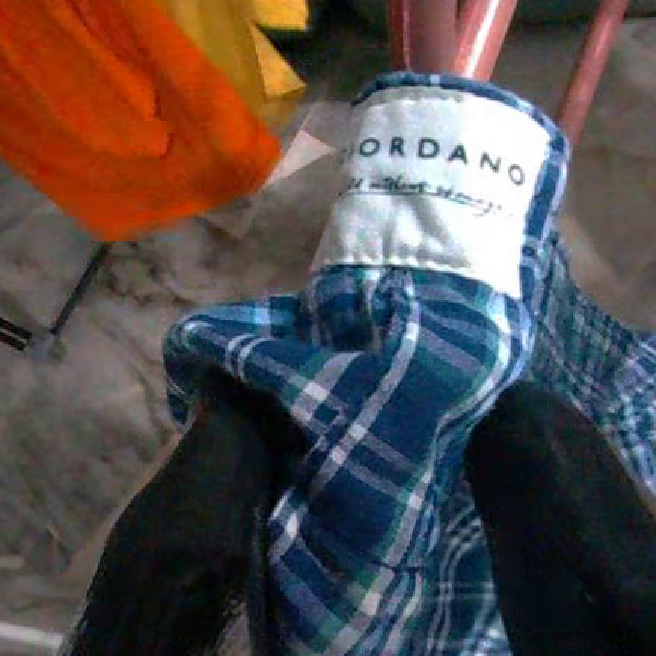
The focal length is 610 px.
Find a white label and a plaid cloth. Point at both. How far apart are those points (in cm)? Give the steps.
White label: at (442, 165), depth ≈ 7.9 cm
Plaid cloth: at (388, 358), depth ≈ 7.4 cm
Difference in the image plane ≈ 2.6 cm
Depth difference = 7.9 - 7.4 = 0.5 cm
Distance = sqrt(difference in the image plane^2 + depth difference^2) = sqrt(2.6^2 + 0.5^2) = 2.6 cm
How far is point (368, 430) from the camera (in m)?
0.073
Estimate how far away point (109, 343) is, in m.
1.090
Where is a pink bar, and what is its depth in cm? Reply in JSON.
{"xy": [472, 56], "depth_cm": 9.5}
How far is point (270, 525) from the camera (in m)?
0.072
